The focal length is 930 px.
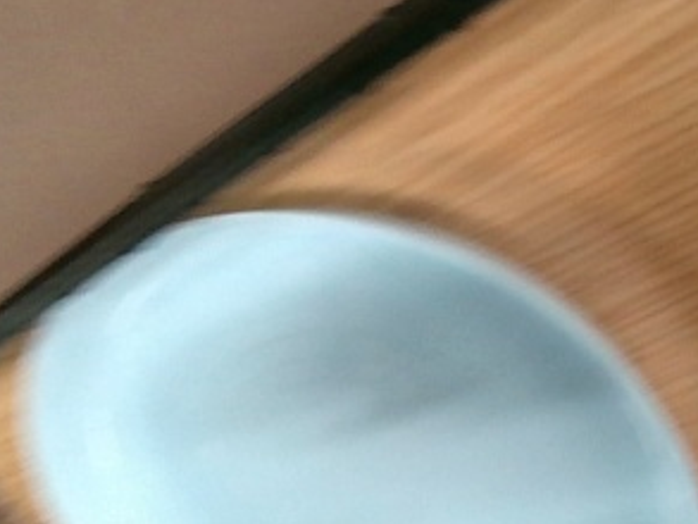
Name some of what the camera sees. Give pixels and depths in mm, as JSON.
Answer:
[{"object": "plate", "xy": [370, 479], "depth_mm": 254}]

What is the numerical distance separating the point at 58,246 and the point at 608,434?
0.331m

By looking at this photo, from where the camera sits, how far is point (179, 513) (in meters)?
0.280

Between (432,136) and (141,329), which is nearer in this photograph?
(432,136)

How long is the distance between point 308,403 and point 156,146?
0.210m

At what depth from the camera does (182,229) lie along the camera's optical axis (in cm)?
22.1

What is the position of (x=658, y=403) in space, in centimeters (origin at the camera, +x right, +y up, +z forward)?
(7.2, -3.3, 20.6)

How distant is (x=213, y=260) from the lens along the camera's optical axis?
226mm

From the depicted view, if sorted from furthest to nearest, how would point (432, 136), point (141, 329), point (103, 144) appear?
point (103, 144) > point (141, 329) > point (432, 136)

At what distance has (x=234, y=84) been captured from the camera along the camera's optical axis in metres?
0.396

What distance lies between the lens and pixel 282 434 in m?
0.257

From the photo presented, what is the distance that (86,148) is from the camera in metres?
0.438

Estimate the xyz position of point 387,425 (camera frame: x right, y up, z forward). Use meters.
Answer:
(0.010, -0.043, 0.243)

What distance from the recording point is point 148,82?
0.410 m

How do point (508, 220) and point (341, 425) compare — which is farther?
point (341, 425)

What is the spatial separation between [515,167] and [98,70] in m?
0.268

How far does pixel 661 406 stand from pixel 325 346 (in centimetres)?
8.5

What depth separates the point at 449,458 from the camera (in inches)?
9.50
